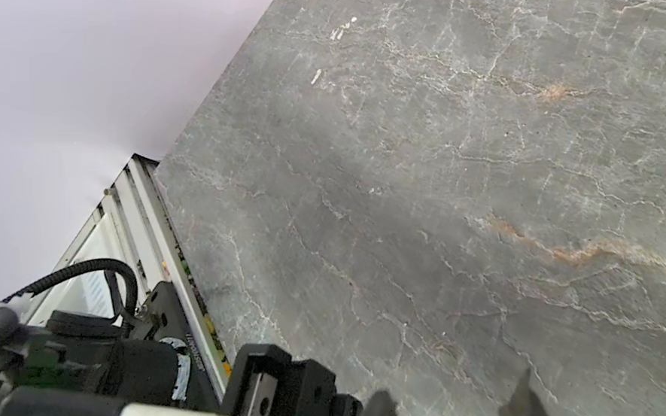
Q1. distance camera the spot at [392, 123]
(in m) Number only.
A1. 0.444

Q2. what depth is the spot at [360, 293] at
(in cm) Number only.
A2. 41.9

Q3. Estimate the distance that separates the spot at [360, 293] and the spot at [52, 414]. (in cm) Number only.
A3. 29.8

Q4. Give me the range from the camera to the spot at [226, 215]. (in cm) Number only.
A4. 57.6

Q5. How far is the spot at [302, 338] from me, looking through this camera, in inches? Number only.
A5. 17.7

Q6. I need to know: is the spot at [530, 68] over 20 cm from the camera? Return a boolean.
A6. True

